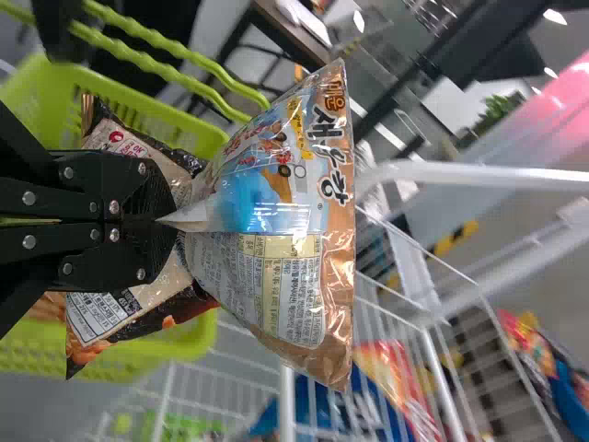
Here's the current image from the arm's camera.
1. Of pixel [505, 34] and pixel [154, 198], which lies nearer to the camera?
pixel [154, 198]
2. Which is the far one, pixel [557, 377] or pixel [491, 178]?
pixel [557, 377]
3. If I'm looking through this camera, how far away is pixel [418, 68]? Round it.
169 centimeters
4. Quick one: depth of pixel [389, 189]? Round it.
394 centimeters
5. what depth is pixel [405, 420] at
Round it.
39 centimeters
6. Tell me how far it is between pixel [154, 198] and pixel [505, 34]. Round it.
185 centimeters
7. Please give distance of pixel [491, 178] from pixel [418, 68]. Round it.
155 centimeters
